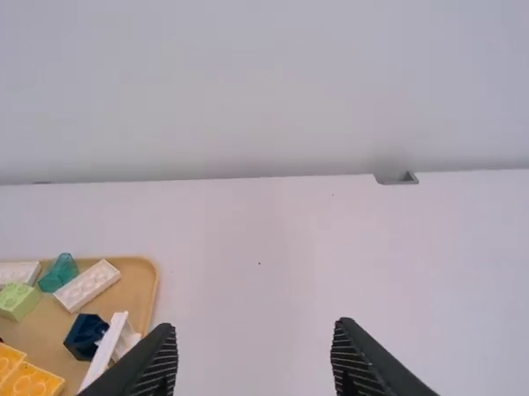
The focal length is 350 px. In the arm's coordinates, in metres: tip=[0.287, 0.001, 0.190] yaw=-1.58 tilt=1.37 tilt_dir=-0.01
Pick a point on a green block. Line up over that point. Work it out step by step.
Green block: pixel (15, 301)
Where the gripper would land: below the picture
Gap right in the picture: about -0.248 m
Gap up in the picture: about 0.169 m
Picture right, in the arm's axes = (cos(yaw), sin(yaw)) = (cos(-1.58), sin(-1.58)) = (-0.009, -1.000)
Picture up, in the arm's axes = (-sin(yaw), cos(yaw)) = (1.000, -0.009)
Move = gap right * picture right + gap up * picture up = -0.248 * (-0.009, -1.000) + 0.169 * (1.000, -0.009) = (0.171, 0.246) m
Target = tip + move = (0.287, 0.001) + (0.171, 0.246) = (0.458, 0.247) m
Distance to move = sqrt(0.171^2 + 0.246^2) = 0.300 m
Lined up before the move (within 0.02 m)? 0.300 >= 0.02, so no
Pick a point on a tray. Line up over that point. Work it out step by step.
Tray: pixel (39, 334)
Where the gripper would land: below the picture
Gap right in the picture: about -0.219 m
Gap up in the picture: about 0.143 m
Picture right, in the arm's axes = (cos(yaw), sin(yaw)) = (cos(-1.58), sin(-1.58)) = (-0.009, -1.000)
Picture up, in the arm's axes = (-sin(yaw), cos(yaw)) = (1.000, -0.009)
Move = gap right * picture right + gap up * picture up = -0.219 * (-0.009, -1.000) + 0.143 * (1.000, -0.009) = (0.145, 0.218) m
Target = tip + move = (0.287, 0.001) + (0.145, 0.218) = (0.432, 0.219) m
Distance to move = sqrt(0.145^2 + 0.218^2) = 0.262 m
Lined up before the move (within 0.02 m)? 0.262 >= 0.02, so no
